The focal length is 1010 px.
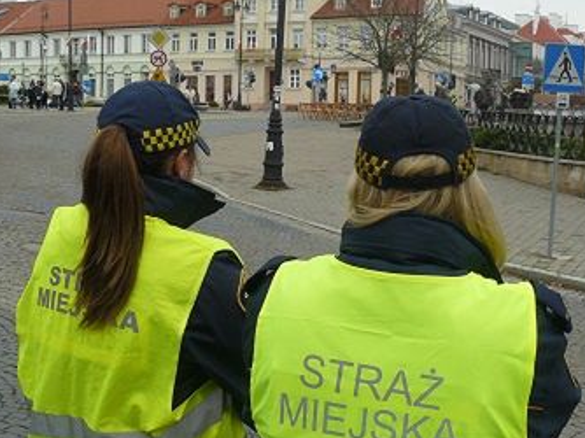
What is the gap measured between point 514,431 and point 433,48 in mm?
59486

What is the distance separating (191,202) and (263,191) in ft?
59.2

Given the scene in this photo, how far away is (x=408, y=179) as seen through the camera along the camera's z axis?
195 cm

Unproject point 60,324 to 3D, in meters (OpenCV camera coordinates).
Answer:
(-0.56, 0.26, 2.44)

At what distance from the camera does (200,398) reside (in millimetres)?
2326

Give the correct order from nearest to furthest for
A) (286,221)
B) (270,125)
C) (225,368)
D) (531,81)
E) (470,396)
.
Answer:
(470,396) < (225,368) < (286,221) < (270,125) < (531,81)

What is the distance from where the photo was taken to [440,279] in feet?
6.06

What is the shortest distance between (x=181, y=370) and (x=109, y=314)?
0.69 ft

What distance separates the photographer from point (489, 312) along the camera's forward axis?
1.78m

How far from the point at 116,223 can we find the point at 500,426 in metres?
1.04

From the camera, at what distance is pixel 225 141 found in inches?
1317

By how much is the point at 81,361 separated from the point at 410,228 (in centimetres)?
91

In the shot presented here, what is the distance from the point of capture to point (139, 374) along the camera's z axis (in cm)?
230

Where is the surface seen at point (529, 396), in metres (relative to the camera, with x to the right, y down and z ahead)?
(0.42, 0.31, 1.79)

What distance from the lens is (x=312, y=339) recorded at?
73.8 inches

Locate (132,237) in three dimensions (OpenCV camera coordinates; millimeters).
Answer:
(-372, 43, 2345)

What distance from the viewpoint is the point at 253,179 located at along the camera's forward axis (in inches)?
895

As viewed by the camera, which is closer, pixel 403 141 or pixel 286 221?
pixel 403 141

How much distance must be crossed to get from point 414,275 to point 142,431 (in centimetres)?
82

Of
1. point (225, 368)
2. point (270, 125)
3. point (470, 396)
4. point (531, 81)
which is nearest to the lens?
point (470, 396)

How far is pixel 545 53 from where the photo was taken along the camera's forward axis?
1398 cm

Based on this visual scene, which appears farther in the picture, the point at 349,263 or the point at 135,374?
the point at 135,374

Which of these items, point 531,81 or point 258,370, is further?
point 531,81
